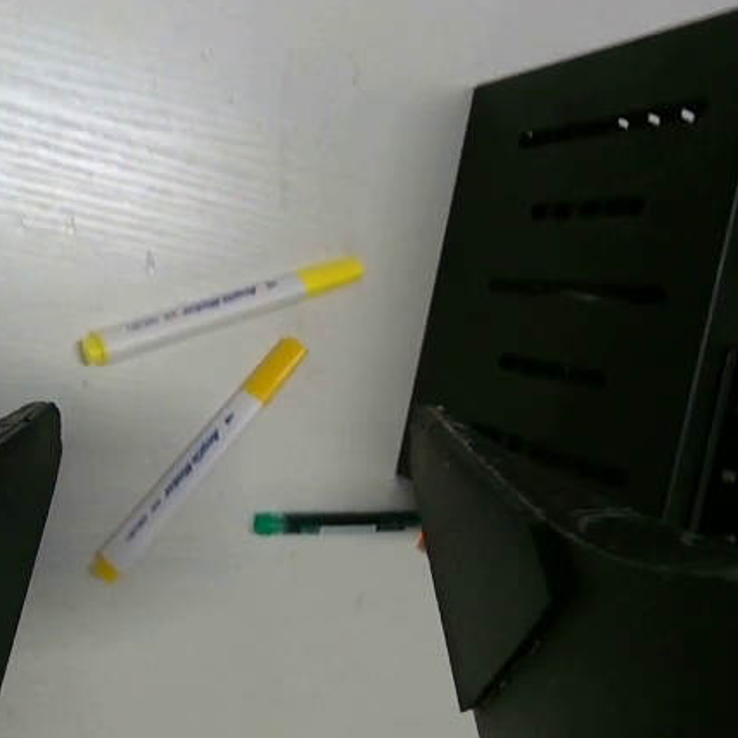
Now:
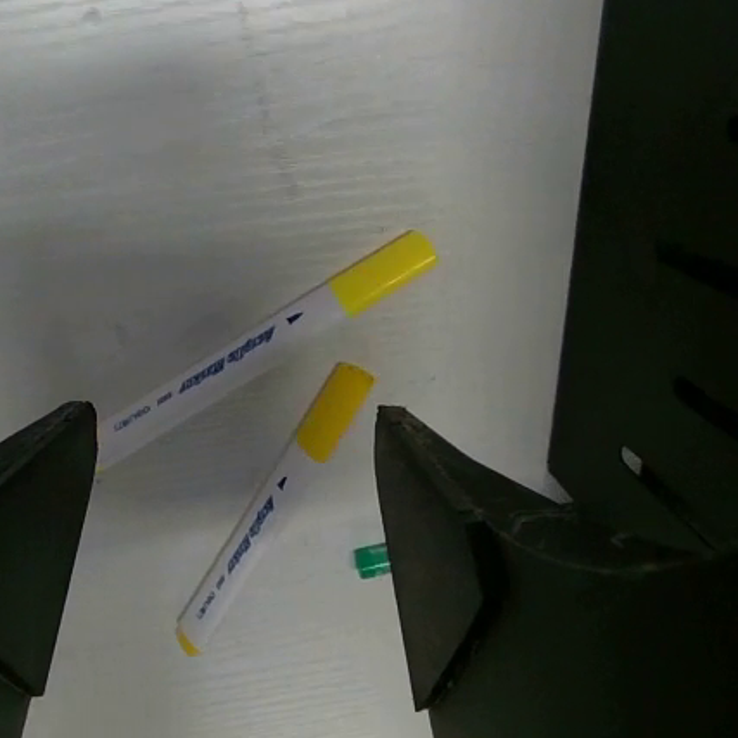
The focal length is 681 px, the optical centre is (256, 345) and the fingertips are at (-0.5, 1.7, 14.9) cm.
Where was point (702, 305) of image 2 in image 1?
[517, 306]
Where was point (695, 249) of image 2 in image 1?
[513, 277]
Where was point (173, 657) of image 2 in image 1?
[87, 587]
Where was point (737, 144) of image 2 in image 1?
[535, 219]
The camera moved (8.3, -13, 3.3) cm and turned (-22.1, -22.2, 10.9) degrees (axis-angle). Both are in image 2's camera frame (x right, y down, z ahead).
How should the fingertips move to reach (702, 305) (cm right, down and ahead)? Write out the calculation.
Match in image 1: (517, 306)
Lens distortion: small
With the camera's turn undone = (517, 306) rotated by (22.1, 22.2, -10.9) degrees = (920, -148)
Parallax in y = -148 - 305 = -453 px
Pixels from centre = -148 - 345 = -493 px
Depth = (focal length · move down - pixels from centre · move ahead) / parallax = (681 · (-13) - (-493) · 3.3) / (-453) = (-8853 - (-1626.9)) / (-453) = -7226.1 / (-453) = 16.0 cm
Right of the camera ≈ 10.7 cm
Down from the camera ≈ -1.0 cm
From the fingertips = (right, down, depth) - fingertips = (10.7, -1.0, 16.0) - (-0.5, 1.7, 14.9) = (11.2, -2.7, 1.1) cm
Would the fingertips close on that exact spot? no
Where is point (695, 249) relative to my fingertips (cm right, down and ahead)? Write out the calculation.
Match in image 1: (513, 277)
Lens distortion: small
With the camera's turn undone = (513, 277) rotated by (22.1, 22.2, -10.9) degrees = (915, -195)
Parallax in y = -195 - 249 = -444 px
Pixels from centre = -195 - 345 = -540 px
Depth = (focal length · move down - pixels from centre · move ahead) / parallax = (681 · (-13) - (-540) · 3.3) / (-444) = (-8853 - (-1782)) / (-444) = -7071 / (-444) = 15.9 cm
Right of the camera ≈ 10.4 cm
Down from the camera ≈ -2.3 cm
From the fingertips = (right, down, depth) - fingertips = (10.4, -2.3, 15.9) - (-0.5, 1.7, 14.9) = (10.9, -4.0, 1.0) cm
Would the fingertips close on that exact spot? no
